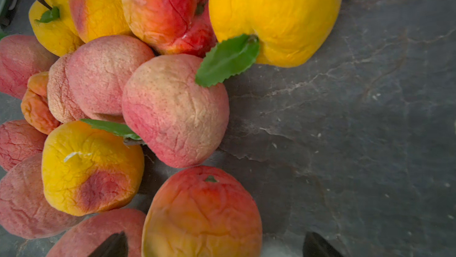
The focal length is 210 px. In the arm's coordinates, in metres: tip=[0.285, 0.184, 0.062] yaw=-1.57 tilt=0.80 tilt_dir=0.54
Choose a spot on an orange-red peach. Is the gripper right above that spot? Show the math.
Orange-red peach: pixel (200, 235)
Where the gripper would land: (216, 242)
Error right in the image: about -0.003 m
Error up in the image: about 0.004 m
Image right, in the arm's axes = (cos(yaw), sin(yaw)) = (cos(-1.57), sin(-1.57)) = (0.001, -1.000)
Image up, in the arm's axes = (-sin(yaw), cos(yaw)) = (1.000, 0.001)
Move = error right * image right + error up * image up = -0.003 * (0.001, -1.000) + 0.004 * (1.000, 0.001) = (0.004, 0.003) m
Goal = tip + move = (0.285, 0.184) + (0.004, 0.003) = (0.289, 0.187) m
Distance to move = sqrt(0.004^2 + 0.003^2) = 0.005 m
Lined up (within 0.02 m)? 0.005 < 0.02, so yes
